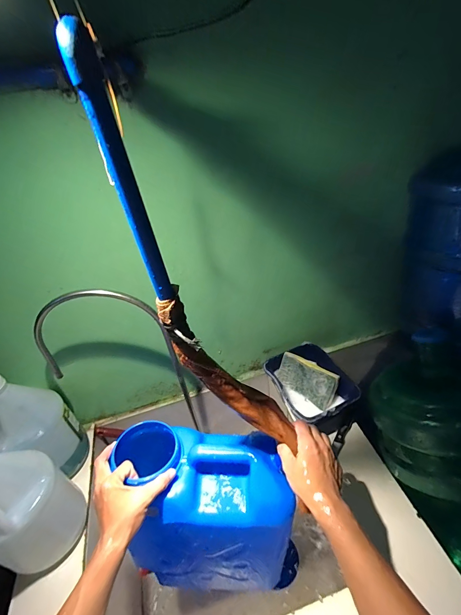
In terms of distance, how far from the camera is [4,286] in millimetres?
557

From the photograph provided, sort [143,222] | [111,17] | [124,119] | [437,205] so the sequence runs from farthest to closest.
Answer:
[437,205] > [124,119] > [111,17] > [143,222]

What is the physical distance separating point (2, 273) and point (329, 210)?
26.40 inches

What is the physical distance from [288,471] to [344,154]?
61.7 centimetres

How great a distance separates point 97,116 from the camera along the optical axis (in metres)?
0.25

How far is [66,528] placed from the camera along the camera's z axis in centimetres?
56.0

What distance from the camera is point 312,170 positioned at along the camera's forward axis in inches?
25.55

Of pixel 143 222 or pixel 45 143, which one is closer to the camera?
pixel 143 222

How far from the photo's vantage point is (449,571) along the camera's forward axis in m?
0.52

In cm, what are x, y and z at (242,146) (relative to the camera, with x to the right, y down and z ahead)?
(2.3, -30.3, 57.3)

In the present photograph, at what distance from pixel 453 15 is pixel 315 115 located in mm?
237

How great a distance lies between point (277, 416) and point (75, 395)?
0.55 m

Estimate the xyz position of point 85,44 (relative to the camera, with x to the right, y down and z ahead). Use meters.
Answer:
(-0.112, -0.203, 0.234)

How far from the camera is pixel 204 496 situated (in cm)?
52.5

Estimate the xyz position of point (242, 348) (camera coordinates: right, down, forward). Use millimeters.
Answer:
(34, 111, 825)

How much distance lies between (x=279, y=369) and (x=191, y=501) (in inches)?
15.23

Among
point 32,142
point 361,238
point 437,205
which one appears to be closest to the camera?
point 32,142

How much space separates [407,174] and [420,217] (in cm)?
11.9

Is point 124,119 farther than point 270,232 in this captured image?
No

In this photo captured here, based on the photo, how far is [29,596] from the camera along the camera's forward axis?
55.1 cm

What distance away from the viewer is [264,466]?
0.51 meters

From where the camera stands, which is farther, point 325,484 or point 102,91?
point 325,484

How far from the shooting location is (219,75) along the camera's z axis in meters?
0.49
